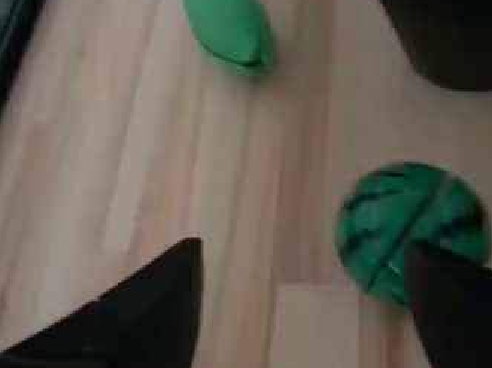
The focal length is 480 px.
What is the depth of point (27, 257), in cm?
31.8
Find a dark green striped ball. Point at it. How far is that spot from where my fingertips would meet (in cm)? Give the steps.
Where the fingertips would meet: pixel (309, 266), depth ≈ 11.0 cm
Dark green striped ball: pixel (412, 201), depth ≈ 18.7 cm
Forward = object depth − fingertip depth = 18.7 − 11.0 = 7.7 cm
Right of the fingertips ≈ 4.7 cm
Down from the fingertips ≈ -1.1 cm
Straight-line distance = √(forward² + right² + down²) = √(7.7² + 4.7² + (-1.1)²) = 9.1 cm
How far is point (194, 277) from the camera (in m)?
0.092
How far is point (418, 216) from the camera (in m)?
0.183
